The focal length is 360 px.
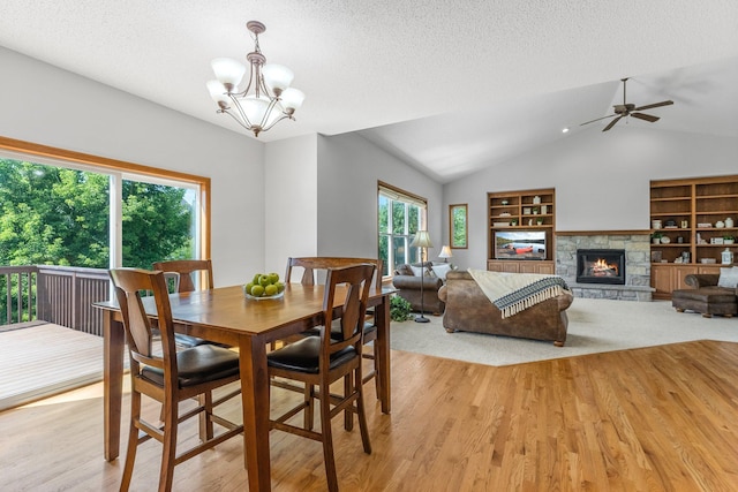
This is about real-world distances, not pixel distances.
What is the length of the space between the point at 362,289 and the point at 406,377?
4.52ft

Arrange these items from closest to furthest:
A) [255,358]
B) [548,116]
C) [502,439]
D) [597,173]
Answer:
[255,358] → [502,439] → [548,116] → [597,173]

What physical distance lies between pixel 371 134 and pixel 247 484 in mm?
4483

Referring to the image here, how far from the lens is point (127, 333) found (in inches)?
63.3

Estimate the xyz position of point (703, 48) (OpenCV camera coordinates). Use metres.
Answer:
(2.30, -1.35, 2.45)

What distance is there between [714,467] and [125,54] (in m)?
4.30

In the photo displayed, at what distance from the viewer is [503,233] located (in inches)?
349

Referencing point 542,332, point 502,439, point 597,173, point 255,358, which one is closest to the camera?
point 255,358

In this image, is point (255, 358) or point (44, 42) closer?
point (255, 358)

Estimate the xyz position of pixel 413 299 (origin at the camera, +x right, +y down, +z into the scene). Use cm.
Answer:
(71, 84, 566)

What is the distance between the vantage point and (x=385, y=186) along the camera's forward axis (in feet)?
19.6

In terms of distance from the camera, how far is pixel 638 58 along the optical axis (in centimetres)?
257

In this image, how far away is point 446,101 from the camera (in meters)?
3.37

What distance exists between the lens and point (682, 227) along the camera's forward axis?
23.9 ft

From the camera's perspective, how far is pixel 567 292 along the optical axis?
396 centimetres

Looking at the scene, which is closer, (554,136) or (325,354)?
(325,354)

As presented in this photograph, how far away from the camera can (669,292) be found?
7.13 metres

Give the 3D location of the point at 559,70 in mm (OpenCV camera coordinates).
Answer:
(1478, -1358, 2760)

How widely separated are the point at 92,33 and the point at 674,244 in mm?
9510

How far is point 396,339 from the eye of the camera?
4195mm

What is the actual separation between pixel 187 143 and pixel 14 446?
2742 millimetres

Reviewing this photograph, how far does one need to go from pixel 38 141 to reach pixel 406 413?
3303 millimetres

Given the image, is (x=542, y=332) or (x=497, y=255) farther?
(x=497, y=255)
